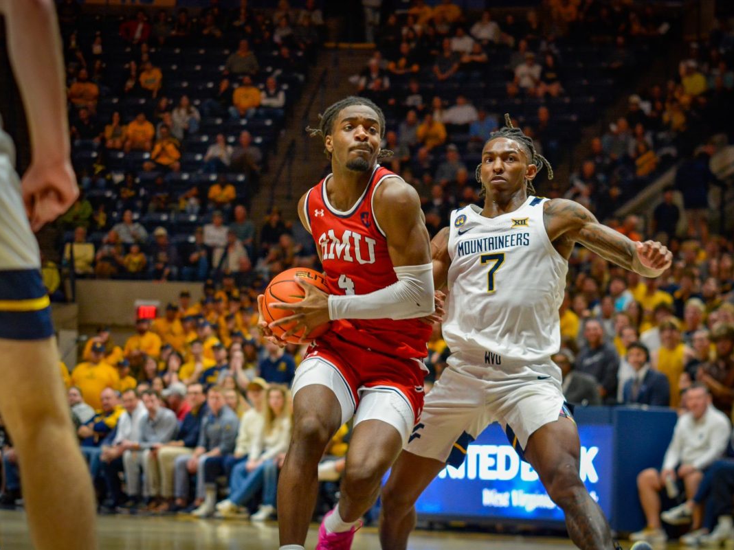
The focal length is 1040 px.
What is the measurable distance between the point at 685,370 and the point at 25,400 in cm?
834

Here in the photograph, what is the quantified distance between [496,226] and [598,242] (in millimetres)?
528

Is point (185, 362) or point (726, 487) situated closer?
point (726, 487)

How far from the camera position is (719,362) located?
934 centimetres

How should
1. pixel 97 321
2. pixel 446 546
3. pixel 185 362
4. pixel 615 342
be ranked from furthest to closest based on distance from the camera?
pixel 97 321
pixel 185 362
pixel 615 342
pixel 446 546

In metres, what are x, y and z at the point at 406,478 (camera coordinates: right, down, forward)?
(0.19, 0.96, 4.92)

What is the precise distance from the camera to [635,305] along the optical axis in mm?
11261

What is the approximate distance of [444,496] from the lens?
30.5 ft

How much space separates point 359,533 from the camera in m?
9.15

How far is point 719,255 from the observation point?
1288cm

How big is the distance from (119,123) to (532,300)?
15847mm

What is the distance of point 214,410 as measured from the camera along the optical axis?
37.6ft

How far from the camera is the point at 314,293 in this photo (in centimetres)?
465

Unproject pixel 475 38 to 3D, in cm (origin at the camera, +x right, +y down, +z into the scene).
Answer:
(210, -456, 2007)

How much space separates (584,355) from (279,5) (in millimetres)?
13682

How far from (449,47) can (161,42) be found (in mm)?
5825

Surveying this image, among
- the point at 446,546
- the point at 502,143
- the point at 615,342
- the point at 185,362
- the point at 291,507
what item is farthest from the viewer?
the point at 185,362

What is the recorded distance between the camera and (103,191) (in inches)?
726

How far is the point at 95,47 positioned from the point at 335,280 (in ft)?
56.7

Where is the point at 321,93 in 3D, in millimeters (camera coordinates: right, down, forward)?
(-892, -3543, 20369)

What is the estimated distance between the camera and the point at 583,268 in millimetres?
13582

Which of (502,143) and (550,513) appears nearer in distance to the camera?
(502,143)

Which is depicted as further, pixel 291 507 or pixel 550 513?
pixel 550 513
